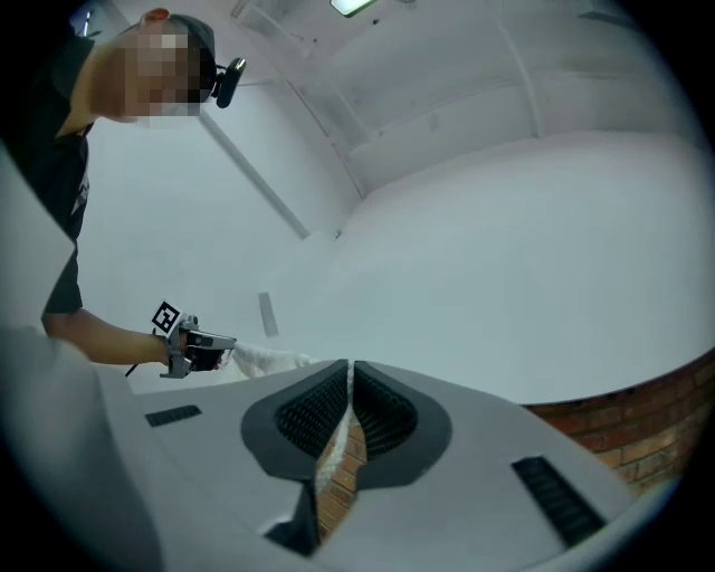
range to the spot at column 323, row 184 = 1254 mm
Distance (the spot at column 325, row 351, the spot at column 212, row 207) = 920 mm
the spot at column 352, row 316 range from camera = 682 mm
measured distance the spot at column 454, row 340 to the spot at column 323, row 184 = 1373 mm
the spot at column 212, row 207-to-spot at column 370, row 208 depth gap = 670 mm
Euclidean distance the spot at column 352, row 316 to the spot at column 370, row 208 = 1029 mm
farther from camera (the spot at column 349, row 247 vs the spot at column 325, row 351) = The spot at column 349, row 247
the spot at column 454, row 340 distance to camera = 402 mm
